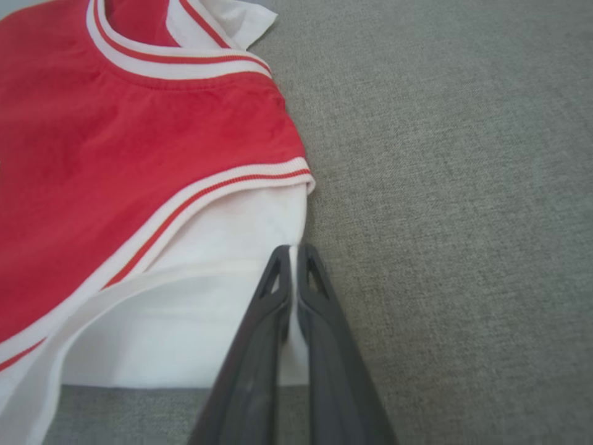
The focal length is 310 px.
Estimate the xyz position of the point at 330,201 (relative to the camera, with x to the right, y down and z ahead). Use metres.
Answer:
(0.014, -0.009, 0.123)

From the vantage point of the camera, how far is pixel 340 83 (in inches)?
6.08

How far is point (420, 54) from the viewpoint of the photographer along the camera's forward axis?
0.154 m

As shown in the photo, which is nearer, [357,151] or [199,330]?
[199,330]

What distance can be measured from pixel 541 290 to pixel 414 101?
9.3cm

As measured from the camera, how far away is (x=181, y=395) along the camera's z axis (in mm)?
102

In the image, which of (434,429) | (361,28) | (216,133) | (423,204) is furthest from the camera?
(361,28)

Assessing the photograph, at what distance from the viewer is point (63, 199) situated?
132 mm

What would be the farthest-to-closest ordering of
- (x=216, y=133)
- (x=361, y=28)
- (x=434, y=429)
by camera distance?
(x=361, y=28) > (x=216, y=133) > (x=434, y=429)

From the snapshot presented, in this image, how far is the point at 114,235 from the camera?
0.120 metres

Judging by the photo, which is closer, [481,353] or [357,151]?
[481,353]

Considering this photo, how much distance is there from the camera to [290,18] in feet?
0.654

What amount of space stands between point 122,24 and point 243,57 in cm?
6.8

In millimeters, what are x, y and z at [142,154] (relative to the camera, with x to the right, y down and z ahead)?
(-69, -31, 138)

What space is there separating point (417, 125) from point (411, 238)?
0.055 meters

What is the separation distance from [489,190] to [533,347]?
0.180 ft

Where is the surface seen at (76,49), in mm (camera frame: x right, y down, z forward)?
(-116, -91, 157)

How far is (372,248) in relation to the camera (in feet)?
0.366

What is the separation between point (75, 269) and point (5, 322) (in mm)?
32

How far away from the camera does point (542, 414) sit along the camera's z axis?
82 mm

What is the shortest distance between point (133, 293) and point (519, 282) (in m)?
0.130

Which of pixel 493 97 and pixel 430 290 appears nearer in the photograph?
pixel 430 290

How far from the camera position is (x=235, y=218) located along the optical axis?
119mm
